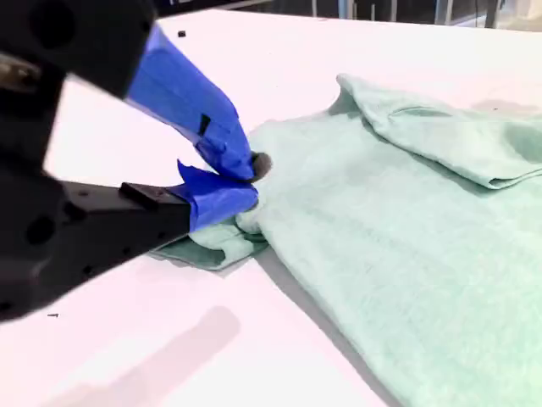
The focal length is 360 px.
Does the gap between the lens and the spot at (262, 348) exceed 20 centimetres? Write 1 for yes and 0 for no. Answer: 0
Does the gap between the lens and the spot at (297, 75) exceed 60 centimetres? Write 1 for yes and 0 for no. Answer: 0
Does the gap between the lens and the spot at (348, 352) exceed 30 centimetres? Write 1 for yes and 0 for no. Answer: 0
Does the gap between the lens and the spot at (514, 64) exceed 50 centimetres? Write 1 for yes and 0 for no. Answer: 0
